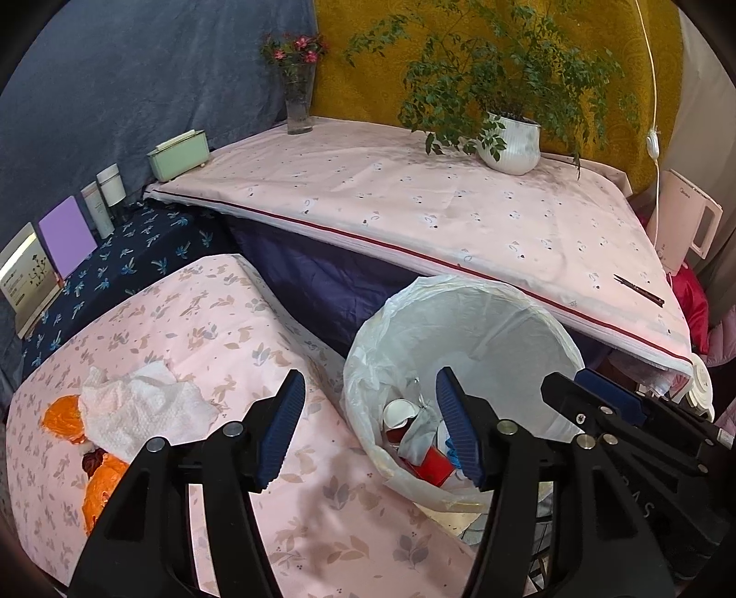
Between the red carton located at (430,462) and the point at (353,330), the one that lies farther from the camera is the point at (353,330).
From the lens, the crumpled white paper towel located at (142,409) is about 0.19 m away.
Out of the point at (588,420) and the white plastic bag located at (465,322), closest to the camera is the point at (588,420).
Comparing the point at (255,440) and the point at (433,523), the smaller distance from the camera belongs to the point at (255,440).
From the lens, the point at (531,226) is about 0.39 m away.
